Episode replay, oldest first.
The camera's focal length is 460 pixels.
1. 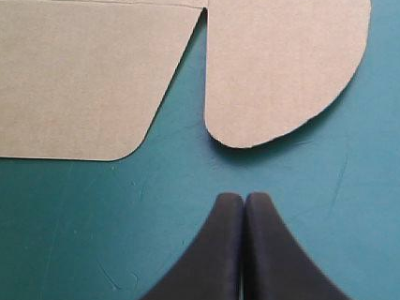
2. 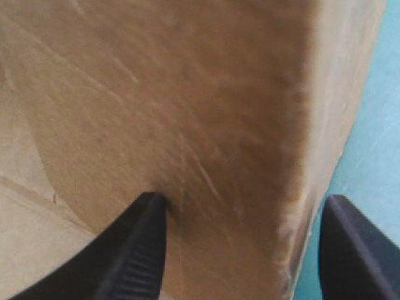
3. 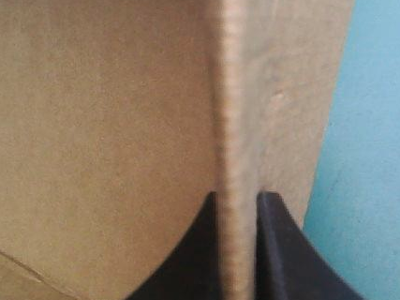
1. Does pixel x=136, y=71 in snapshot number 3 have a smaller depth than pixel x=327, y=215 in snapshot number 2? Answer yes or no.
no
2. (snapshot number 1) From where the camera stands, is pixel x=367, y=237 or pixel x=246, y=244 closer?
pixel x=246, y=244
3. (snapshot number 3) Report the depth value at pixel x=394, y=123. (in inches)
13.6 inches
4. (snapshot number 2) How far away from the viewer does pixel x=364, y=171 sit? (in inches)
7.8 inches
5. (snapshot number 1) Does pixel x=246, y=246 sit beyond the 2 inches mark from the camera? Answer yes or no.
yes
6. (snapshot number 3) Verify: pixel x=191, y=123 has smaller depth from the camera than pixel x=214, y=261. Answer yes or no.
no
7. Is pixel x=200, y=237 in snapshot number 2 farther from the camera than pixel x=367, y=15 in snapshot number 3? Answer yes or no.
no
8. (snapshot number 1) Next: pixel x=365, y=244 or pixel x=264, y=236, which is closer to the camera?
pixel x=264, y=236
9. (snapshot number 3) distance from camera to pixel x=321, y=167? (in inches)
13.9 inches
